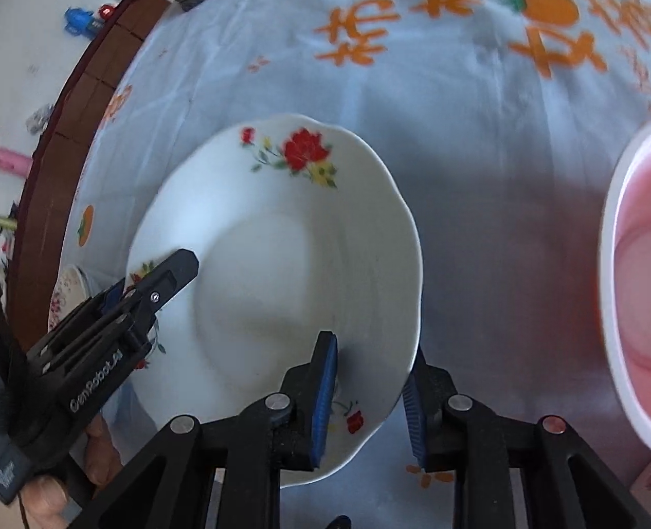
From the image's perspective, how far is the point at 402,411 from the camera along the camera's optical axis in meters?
0.121

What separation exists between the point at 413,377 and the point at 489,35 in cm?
18.3

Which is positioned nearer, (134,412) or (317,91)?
(317,91)

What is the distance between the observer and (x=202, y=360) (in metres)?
0.165

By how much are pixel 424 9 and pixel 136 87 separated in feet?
1.265

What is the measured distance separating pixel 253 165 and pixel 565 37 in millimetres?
196

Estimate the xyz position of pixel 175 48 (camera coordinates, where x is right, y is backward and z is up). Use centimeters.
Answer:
(-20.4, -30.2, 27.3)

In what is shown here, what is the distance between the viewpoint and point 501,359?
107mm

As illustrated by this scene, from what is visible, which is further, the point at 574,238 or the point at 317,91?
the point at 317,91

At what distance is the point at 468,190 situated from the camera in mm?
124

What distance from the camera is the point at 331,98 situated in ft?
0.543

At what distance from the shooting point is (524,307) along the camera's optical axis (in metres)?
0.106

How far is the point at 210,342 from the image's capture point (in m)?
0.166

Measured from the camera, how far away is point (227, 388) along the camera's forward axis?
0.156 metres

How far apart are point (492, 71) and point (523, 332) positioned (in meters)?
0.131

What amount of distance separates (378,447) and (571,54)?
22.9cm

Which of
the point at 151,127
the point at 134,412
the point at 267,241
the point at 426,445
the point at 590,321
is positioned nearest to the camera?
the point at 426,445

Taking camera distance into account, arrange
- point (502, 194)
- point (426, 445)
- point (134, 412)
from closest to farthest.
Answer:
1. point (426, 445)
2. point (502, 194)
3. point (134, 412)

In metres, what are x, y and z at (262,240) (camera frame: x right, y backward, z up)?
(-0.032, -0.159, 0.012)

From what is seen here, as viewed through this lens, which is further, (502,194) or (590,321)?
(502,194)

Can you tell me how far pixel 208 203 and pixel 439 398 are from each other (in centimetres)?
14.8

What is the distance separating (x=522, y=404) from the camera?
0.327 feet

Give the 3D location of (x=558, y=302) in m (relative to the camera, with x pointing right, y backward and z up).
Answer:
(0.092, -0.100, -0.016)
